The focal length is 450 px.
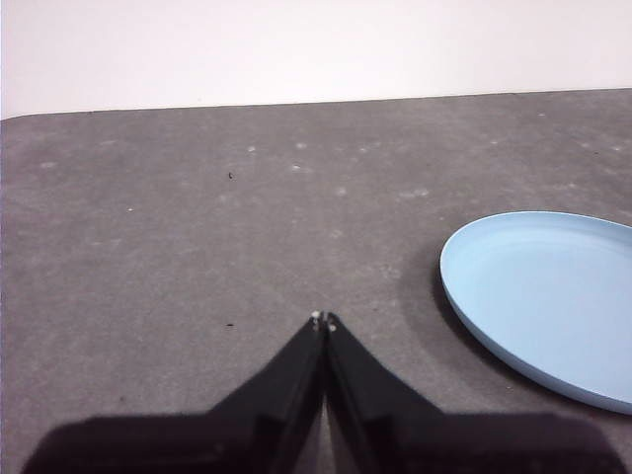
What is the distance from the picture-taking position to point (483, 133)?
642 mm

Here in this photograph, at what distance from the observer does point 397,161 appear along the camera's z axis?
555mm

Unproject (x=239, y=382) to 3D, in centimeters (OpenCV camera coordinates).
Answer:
(-5.0, 8.6, 26.6)

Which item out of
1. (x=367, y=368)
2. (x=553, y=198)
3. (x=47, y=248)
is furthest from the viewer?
(x=553, y=198)

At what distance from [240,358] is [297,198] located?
8.65 inches

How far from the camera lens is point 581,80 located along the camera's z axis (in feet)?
2.76

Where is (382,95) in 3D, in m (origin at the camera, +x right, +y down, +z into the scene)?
(0.103, -0.249, 0.785)

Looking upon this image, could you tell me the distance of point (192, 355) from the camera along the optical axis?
0.28 meters

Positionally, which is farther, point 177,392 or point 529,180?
point 529,180

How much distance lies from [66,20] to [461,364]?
0.69 metres

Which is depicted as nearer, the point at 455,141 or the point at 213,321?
the point at 213,321

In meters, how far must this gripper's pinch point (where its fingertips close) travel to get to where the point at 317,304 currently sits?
0.19

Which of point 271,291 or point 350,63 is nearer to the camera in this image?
point 271,291

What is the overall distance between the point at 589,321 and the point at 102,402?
0.31 meters

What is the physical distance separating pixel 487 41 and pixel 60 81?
0.69 metres

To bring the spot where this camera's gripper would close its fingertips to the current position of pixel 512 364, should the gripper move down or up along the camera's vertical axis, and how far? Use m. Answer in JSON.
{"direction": "down", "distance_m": 0.048}

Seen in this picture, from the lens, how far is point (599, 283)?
0.34 m

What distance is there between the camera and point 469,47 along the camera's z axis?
2.517ft

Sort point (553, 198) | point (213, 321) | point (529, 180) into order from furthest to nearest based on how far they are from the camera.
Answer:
1. point (529, 180)
2. point (553, 198)
3. point (213, 321)

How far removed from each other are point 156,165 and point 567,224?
1.440 ft

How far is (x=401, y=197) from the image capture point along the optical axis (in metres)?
0.47

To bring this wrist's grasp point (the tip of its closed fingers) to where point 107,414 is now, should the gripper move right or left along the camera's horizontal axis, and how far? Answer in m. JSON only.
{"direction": "left", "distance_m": 0.119}

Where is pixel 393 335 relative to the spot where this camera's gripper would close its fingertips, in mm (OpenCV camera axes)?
(47, 39, 169)

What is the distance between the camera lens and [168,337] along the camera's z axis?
0.30 m

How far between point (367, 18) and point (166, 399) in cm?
65.4

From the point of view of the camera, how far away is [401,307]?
325mm

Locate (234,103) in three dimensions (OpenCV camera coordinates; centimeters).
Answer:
(-14.7, -22.3, 74.4)
